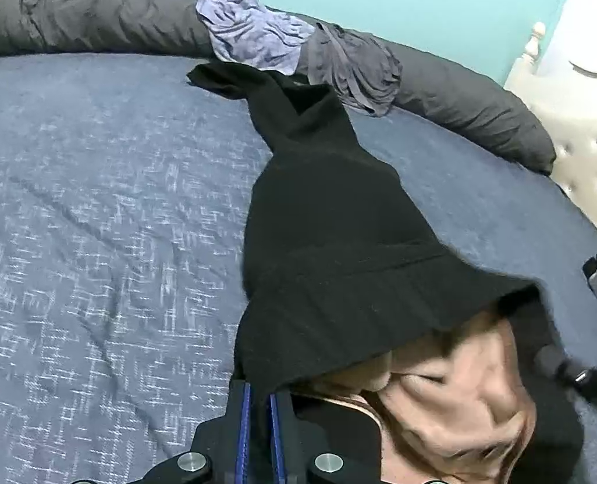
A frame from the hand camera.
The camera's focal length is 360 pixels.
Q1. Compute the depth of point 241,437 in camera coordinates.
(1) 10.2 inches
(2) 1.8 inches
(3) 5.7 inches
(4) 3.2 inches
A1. 4

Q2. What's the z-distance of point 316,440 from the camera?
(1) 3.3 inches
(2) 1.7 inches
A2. 1

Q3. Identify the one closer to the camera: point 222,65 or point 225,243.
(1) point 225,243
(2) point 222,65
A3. 1

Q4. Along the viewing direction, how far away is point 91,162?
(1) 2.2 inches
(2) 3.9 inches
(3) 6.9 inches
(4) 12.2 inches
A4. 4

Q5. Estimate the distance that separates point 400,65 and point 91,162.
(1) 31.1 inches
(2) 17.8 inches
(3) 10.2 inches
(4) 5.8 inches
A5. 1

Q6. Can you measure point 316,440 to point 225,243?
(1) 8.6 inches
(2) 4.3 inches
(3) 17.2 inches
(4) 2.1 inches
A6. 1

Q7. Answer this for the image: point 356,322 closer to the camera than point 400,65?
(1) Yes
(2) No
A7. 1

